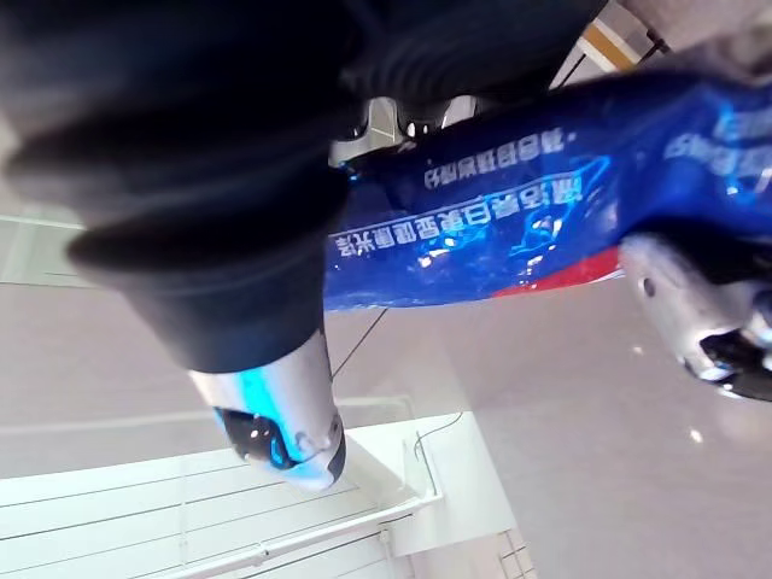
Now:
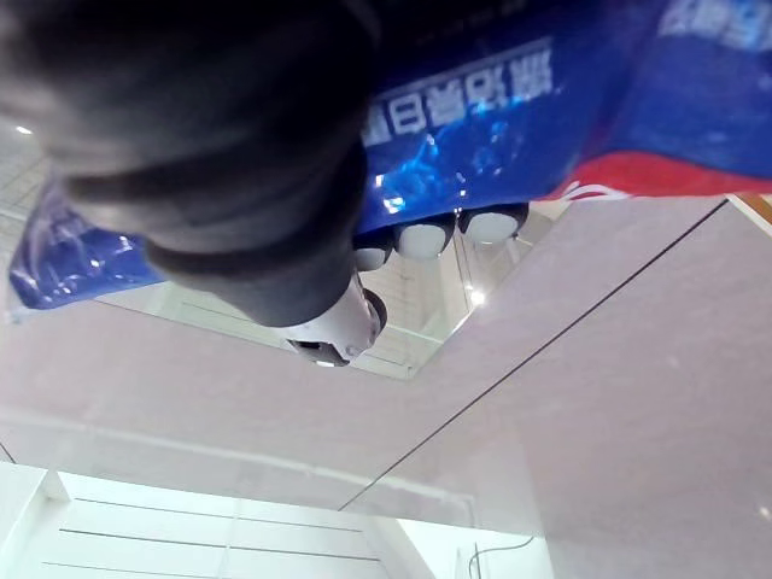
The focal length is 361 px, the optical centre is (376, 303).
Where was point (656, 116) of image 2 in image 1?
moved
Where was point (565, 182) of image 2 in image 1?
moved
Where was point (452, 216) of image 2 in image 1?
on the gripper
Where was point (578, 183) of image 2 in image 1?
moved
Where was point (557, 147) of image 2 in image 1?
moved
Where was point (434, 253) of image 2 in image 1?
moved
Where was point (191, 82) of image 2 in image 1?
on the gripper
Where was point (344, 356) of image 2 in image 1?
on the gripper
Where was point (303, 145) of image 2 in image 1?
on the gripper
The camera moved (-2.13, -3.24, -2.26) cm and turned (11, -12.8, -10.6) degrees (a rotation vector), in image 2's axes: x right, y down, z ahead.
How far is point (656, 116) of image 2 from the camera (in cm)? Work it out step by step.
Match in image 1: it moved, so can't triangulate
Depth: about 6.4 cm
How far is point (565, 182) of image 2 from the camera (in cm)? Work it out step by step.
Match in image 1: it moved, so can't triangulate
Depth: about 7.9 cm
